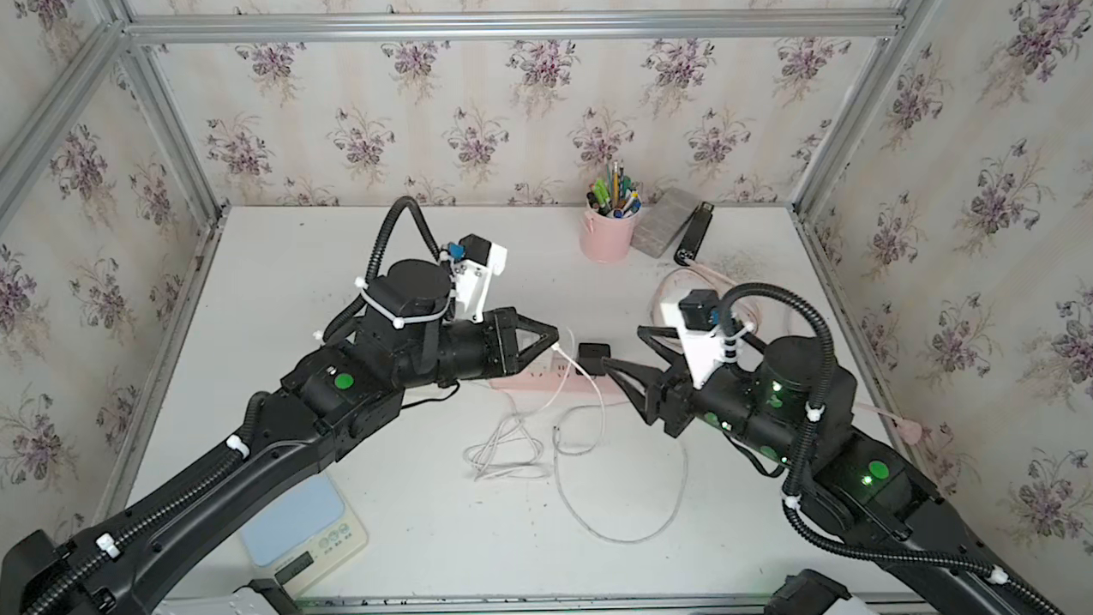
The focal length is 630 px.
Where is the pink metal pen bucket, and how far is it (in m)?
(605, 239), 1.114 m
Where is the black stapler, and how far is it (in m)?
(699, 221), 1.188 m
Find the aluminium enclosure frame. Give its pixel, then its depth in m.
(127, 34), 0.931 m
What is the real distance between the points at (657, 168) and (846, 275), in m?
0.40
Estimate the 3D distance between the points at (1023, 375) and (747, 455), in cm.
46.6
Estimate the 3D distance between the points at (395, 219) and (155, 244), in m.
0.72
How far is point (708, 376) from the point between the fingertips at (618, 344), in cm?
11.1
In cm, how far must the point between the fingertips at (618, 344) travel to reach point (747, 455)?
16.7
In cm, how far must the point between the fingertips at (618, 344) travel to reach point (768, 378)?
19.0
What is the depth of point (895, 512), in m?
0.49
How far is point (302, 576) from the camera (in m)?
0.78
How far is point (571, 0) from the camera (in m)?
0.97
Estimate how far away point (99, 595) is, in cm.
38.9
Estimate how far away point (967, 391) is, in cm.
88.1
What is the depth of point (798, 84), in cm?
107.7
